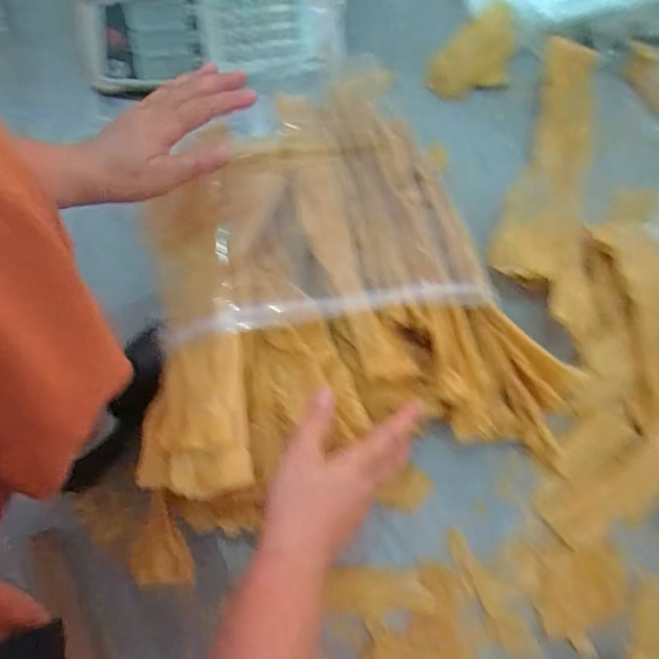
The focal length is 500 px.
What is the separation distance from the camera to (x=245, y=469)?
373 mm

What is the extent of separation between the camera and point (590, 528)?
20.45 inches

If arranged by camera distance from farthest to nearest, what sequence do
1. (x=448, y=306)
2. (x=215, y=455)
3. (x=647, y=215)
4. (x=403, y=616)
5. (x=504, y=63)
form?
(x=504, y=63)
(x=647, y=215)
(x=403, y=616)
(x=448, y=306)
(x=215, y=455)

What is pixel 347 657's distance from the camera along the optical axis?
0.507 metres

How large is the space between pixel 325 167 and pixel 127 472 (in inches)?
15.94

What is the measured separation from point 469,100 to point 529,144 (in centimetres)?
10.0

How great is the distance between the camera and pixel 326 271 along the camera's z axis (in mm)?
497

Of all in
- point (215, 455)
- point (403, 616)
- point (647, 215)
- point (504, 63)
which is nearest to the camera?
point (215, 455)

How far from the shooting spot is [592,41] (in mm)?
632

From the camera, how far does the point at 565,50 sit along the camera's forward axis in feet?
2.096

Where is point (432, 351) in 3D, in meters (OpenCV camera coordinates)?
(0.100, 0.021, 0.484)

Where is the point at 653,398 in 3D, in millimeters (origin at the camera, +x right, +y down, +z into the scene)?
(345, 74, 527)

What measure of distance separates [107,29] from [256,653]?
71.0cm

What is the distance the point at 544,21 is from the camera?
634mm

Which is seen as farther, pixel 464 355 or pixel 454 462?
pixel 454 462

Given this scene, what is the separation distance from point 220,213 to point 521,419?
36.6 centimetres

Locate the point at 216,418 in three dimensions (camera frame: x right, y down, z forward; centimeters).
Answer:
(-8.8, 6.9, 38.8)

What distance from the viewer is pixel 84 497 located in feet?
1.852

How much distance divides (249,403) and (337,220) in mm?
202

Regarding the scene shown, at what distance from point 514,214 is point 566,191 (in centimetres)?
6.4

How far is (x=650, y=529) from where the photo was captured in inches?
21.15

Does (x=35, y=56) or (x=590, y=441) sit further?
(x=35, y=56)

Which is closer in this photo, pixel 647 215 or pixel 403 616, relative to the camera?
pixel 403 616
